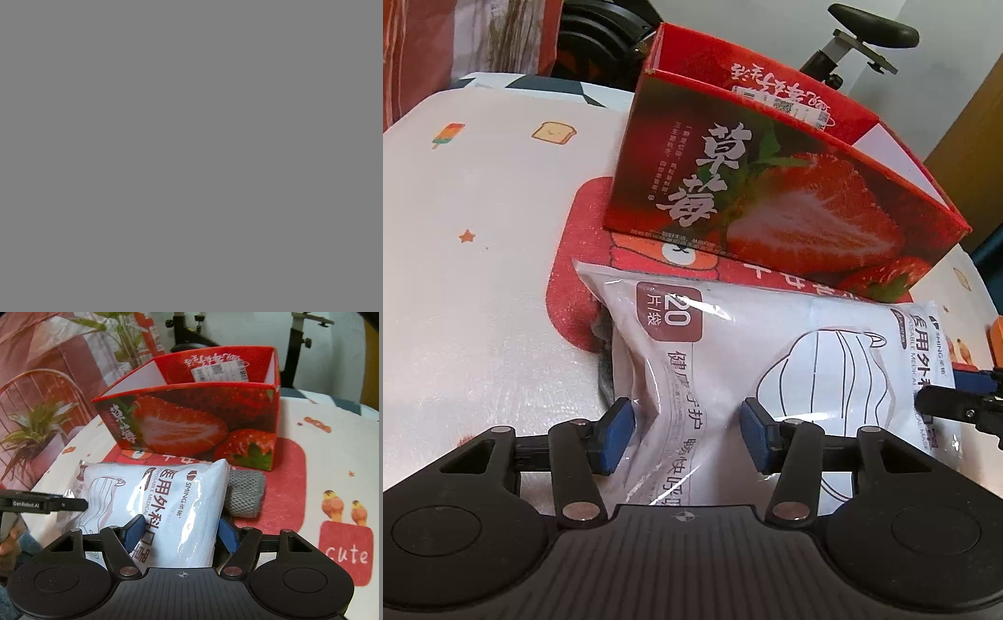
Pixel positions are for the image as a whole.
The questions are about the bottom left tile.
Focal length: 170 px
**Taking 49 centimetres as the threshold, is the open red strawberry box at <190, 425> beyond it from the camera?**
Nope.

**Find the distance between the surface at <280, 605> and the camera. No need to be exact.**
I'd say 4 centimetres.

**Which is further off, the grey knitted cloth at <246, 495> or the surface at <53, 477>?**
The surface at <53, 477> is the more distant one.

**Please give distance of the surface at <287, 424> from the open red strawberry box at <190, 425>. No need to be exact.**
My estimate is 19 centimetres.

**What depth would a depth sensor at the camera report for the surface at <100, 541>? No need to be exact.**
The camera is 8 centimetres from the surface at <100, 541>.

